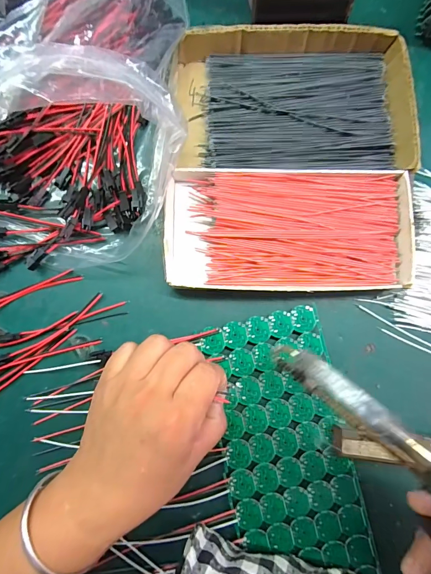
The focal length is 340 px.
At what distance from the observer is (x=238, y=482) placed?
0.827 ft

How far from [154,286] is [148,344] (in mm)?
63

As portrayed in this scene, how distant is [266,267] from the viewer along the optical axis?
0.883ft

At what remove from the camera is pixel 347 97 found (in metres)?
0.276

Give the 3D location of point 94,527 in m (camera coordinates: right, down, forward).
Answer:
(-0.069, 0.138, 0.190)

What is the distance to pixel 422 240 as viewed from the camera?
27.1 cm

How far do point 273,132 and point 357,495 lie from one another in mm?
291

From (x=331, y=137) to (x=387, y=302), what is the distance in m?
0.140

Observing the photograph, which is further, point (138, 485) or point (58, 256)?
point (58, 256)

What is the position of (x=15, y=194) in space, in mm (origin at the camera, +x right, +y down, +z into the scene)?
(-162, -74, 271)

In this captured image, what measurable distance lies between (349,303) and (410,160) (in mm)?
121

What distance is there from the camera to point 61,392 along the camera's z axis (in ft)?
0.865

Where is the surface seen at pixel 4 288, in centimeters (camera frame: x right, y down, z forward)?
(-17.2, 0.2, 27.3)

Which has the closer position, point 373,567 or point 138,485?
point 138,485

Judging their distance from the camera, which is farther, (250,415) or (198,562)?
(250,415)

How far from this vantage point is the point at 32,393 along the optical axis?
0.262 m

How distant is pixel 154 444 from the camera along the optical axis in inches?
7.53

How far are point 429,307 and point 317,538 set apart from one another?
0.197 metres

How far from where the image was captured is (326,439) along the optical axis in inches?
10.11

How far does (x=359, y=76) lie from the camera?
0.914 feet

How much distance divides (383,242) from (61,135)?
273 mm
